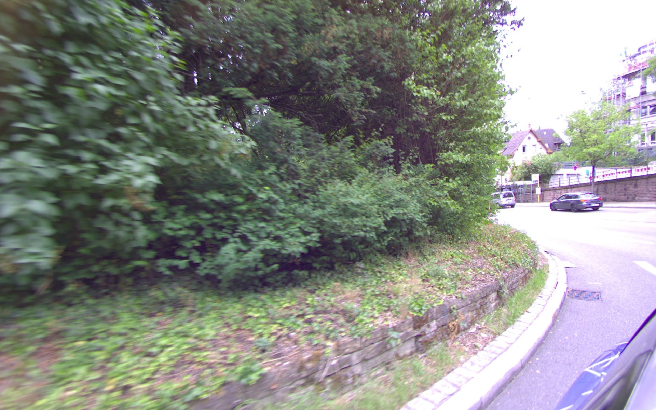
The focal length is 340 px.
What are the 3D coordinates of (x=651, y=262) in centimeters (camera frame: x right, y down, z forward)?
(815, 146, 845)

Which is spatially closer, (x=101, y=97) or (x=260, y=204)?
(x=101, y=97)

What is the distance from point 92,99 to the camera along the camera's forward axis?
2.04 meters

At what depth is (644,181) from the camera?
2861 cm

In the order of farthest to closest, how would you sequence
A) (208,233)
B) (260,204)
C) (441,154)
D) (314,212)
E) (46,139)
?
(441,154), (314,212), (260,204), (208,233), (46,139)

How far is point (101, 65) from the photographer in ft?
7.03

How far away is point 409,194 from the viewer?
4538 millimetres

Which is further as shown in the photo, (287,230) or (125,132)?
(287,230)

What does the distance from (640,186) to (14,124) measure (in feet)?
129

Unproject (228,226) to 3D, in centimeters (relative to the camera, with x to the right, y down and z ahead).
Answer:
(-85, 21, 302)

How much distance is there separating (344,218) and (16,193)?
8.17 ft

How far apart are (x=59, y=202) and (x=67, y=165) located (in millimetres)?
215

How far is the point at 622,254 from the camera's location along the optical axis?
388 inches

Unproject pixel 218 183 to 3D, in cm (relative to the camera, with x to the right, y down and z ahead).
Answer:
(-98, -16, 318)

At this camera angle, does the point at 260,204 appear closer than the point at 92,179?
No

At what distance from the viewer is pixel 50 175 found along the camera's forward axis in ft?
6.39

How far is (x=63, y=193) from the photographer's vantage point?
2.01 m

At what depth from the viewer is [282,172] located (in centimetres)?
363

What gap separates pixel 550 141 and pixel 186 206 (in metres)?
84.5

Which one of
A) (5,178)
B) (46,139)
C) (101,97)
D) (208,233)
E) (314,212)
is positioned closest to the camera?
(5,178)

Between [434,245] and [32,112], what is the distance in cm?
495

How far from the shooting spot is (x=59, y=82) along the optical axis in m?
2.04

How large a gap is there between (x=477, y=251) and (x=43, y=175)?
18.6ft
